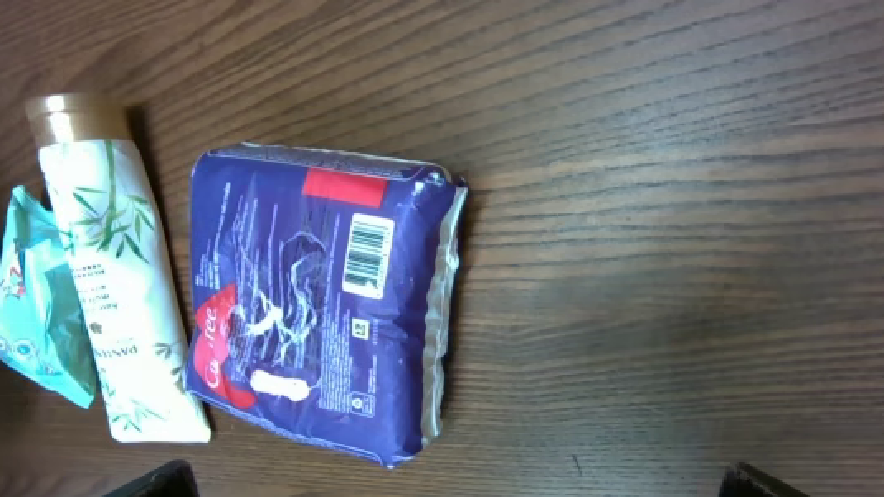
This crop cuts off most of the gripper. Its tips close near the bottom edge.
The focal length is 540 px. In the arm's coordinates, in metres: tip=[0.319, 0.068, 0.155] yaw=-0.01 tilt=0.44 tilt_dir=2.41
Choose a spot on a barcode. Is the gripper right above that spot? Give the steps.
Barcode: at (369, 245)
Where the gripper would land: (576, 321)
Offset right in the image ≈ -0.077 m
Offset up in the image ≈ 0.037 m
Image right, in the arm's axes = (cos(yaw), sin(yaw)) = (cos(-0.01), sin(-0.01)) = (1.000, -0.010)
Image up, in the arm's axes = (-sin(yaw), cos(yaw)) = (0.010, 1.000)
Move = offset right × image right + offset up × image up = -0.077 × (1.000, -0.010) + 0.037 × (0.010, 1.000) = (-0.077, 0.038) m
Goal = tip + move = (0.319, 0.068) + (-0.077, 0.038) = (0.242, 0.106) m
Length of the move = √((-0.077)² + 0.038²) = 0.086 m
Lined up (within 0.02 m)? 0.086 ≥ 0.02, so no
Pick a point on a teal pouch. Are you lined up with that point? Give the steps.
Teal pouch: at (38, 324)
Where the gripper would land: (576, 321)
Offset right in the image ≈ -0.331 m
Offset up in the image ≈ -0.019 m
Image right, in the arm's axes = (cos(yaw), sin(yaw)) = (cos(-0.01), sin(-0.01)) = (1.000, -0.010)
Image up, in the arm's axes = (-sin(yaw), cos(yaw)) = (0.010, 1.000)
Move = offset right × image right + offset up × image up = -0.331 × (1.000, -0.010) + (-0.019) × (0.010, 1.000) = (-0.331, -0.016) m
Goal = tip + move = (0.319, 0.068) + (-0.331, -0.016) = (-0.012, 0.052) m
Length of the move = √((-0.331)² + (-0.016)²) = 0.331 m
Lined up (within 0.02 m)? 0.331 ≥ 0.02, so no
